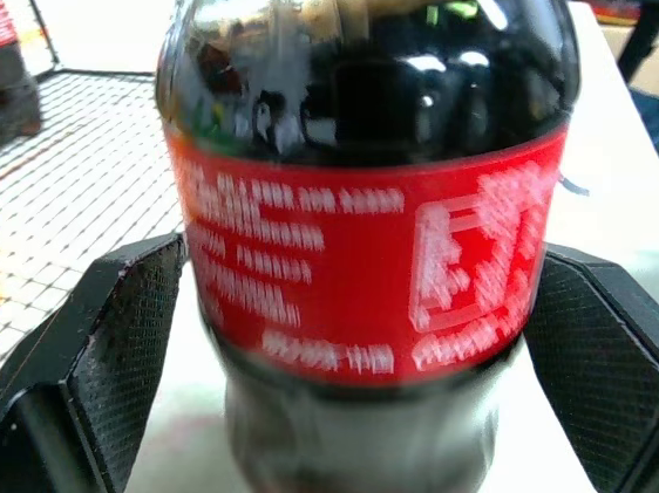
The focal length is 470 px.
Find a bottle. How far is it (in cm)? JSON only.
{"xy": [314, 232], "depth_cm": 5.4}
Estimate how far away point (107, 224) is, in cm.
24.4
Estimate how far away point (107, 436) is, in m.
0.063
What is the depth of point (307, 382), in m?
0.064
